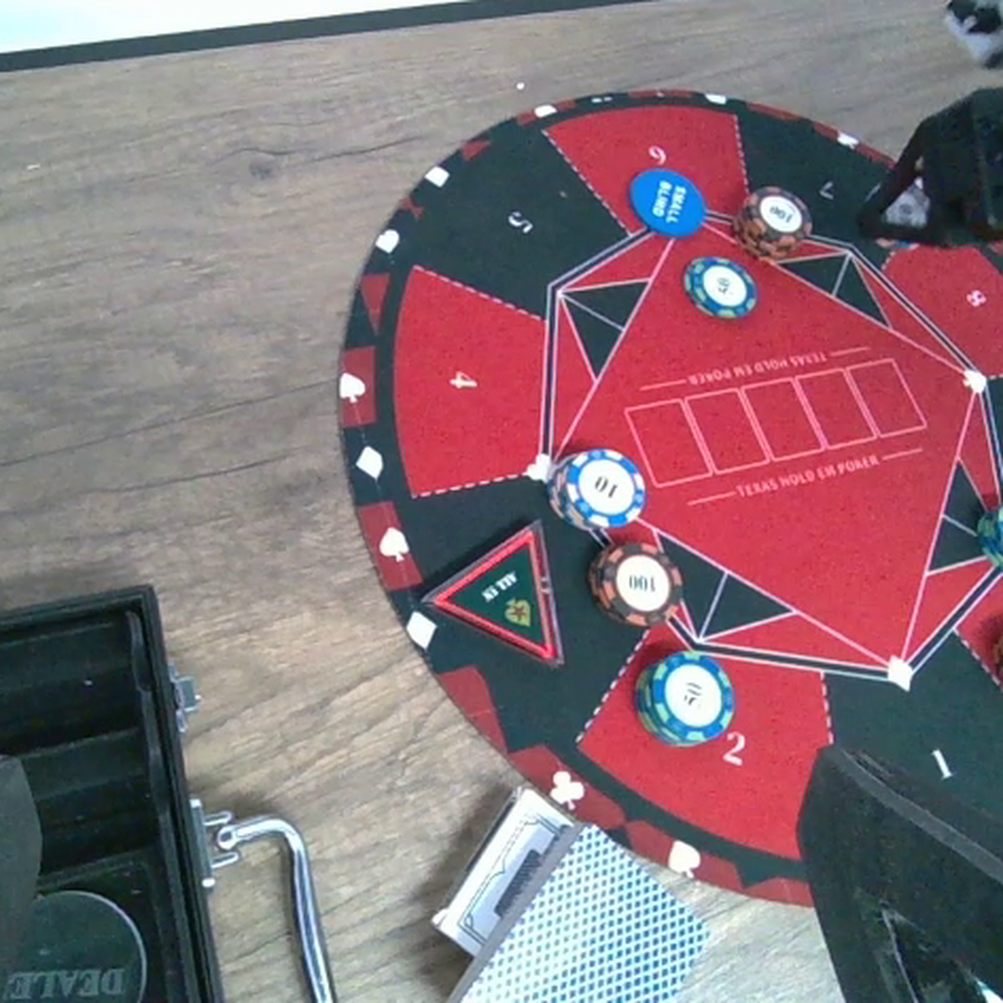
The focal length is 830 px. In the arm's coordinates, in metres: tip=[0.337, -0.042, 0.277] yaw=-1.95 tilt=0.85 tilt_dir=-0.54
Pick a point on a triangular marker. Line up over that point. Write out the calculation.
Triangular marker: at (497, 594)
Spot straight below the gripper: (300, 840)
Gap right in the picture: about 0.086 m
Gap up in the picture: about 0.108 m
Picture right, in the arm's axes = (cos(yaw), sin(yaw)) = (cos(-1.95), sin(-1.95)) = (-0.370, -0.929)
Picture up, in the arm's axes = (-sin(yaw), cos(yaw)) = (0.929, -0.370)
Move = gap right * picture right + gap up * picture up = 0.086 * (-0.370, -0.929) + 0.108 * (0.929, -0.370) = (0.069, -0.120) m
Target = tip + move = (0.337, -0.042) + (0.069, -0.120) = (0.406, -0.162) m
Distance to move = sqrt(0.069^2 + (-0.120)^2) = 0.138 m
Lined up already (within 0.02 m)? 0.138 >= 0.02, so no
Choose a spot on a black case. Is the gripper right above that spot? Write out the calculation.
Black case: at (62, 685)
Spot straight below the gripper: (300, 840)
Gap right in the picture: about -0.098 m
Gap up in the picture: about 0.058 m
Picture right, in the arm's axes = (cos(yaw), sin(yaw)) = (cos(-1.95), sin(-1.95)) = (-0.370, -0.929)
Picture up, in the arm's axes = (-sin(yaw), cos(yaw)) = (0.929, -0.370)
Move = gap right * picture right + gap up * picture up = -0.098 * (-0.370, -0.929) + 0.058 * (0.929, -0.370) = (0.090, 0.070) m
Target = tip + move = (0.337, -0.042) + (0.090, 0.070) = (0.427, 0.028) m
Distance to move = sqrt(0.090^2 + 0.070^2) = 0.114 m
Lined up (within 0.02 m)? 0.114 >= 0.02, so no
